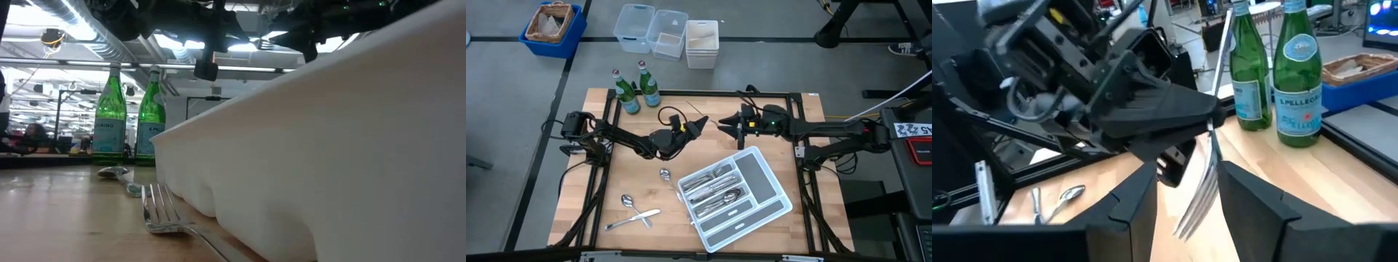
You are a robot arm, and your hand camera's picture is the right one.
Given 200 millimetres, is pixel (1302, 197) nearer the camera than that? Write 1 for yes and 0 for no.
0

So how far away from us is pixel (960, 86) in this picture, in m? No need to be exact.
~2.67 metres.

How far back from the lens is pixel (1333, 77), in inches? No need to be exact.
~92 inches.

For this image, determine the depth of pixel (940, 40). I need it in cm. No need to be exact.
~270 centimetres.

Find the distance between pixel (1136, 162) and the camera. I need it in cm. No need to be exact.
~61 centimetres.

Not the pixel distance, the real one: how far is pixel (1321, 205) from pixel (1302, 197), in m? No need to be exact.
~0.03 metres.

